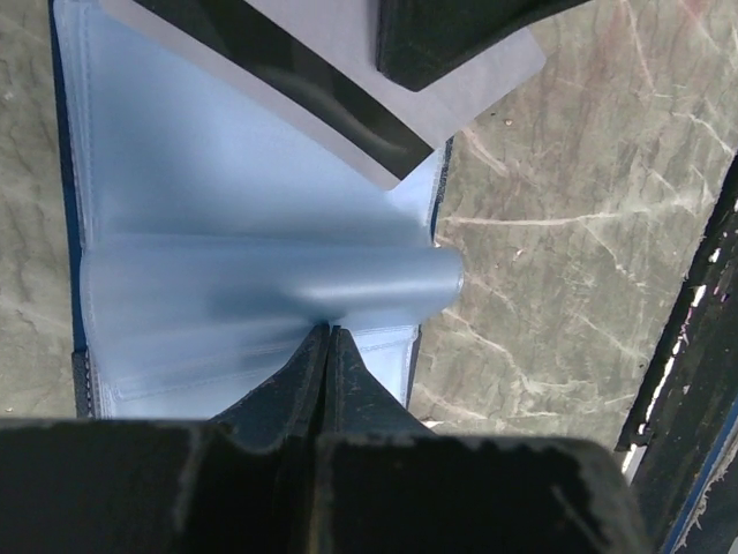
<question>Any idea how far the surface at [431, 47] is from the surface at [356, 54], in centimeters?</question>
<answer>I'd say 1.9 cm.</answer>
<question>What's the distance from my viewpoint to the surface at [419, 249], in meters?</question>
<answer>0.142 m, roughly.</answer>
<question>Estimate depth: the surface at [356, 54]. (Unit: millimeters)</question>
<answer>It's roughly 111 mm from the lens.</answer>
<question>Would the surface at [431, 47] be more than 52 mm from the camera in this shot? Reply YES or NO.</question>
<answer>YES</answer>
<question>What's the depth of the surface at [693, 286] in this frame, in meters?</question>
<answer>It's roughly 0.218 m from the lens.</answer>
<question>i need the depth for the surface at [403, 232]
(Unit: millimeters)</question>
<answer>Estimated at 148 mm.</answer>
